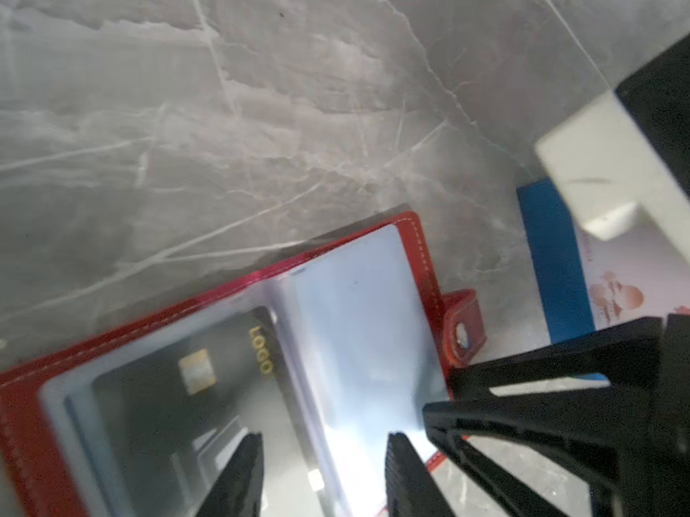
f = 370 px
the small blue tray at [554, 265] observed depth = 20 centimeters.
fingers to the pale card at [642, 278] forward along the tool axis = 10 centimeters.
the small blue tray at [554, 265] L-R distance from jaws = Right 13 centimeters.
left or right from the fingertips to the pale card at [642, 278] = Right.
